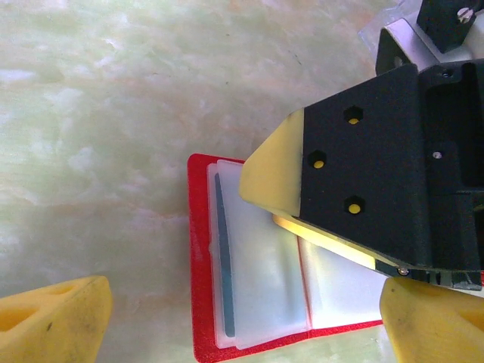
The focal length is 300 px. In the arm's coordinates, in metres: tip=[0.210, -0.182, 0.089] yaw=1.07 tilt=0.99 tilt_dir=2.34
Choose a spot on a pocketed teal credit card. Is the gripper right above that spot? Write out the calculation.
Pocketed teal credit card: pixel (228, 299)
Going straight down, the gripper lands at: (191, 287)
Error right in the picture ≈ 0.019 m
Error up in the picture ≈ -0.006 m
Picture right, in the arm's axes = (cos(yaw), sin(yaw)) = (cos(1.07), sin(1.07)) = (0.480, 0.877)
Picture up, in the arm's axes = (-sin(yaw), cos(yaw)) = (-0.877, 0.480)
Move = error right × picture right + error up × picture up = 0.019 × (0.480, 0.877) + (-0.006) × (-0.877, 0.480) = (0.014, 0.014) m
Goal = tip + move = (0.210, -0.182) + (0.014, 0.014) = (0.224, -0.168) m
Distance to move = √(0.014² + 0.014²) = 0.01980 m
Lined up (within 0.02 m)? 0.01980 < 0.02, so yes
